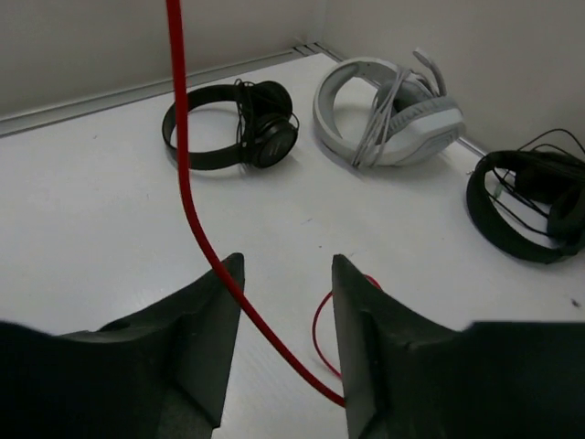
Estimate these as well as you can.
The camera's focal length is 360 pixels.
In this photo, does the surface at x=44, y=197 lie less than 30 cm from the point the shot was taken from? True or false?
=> False
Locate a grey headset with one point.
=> x=388, y=118
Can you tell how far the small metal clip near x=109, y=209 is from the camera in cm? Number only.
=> Not visible
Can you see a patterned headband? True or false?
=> False
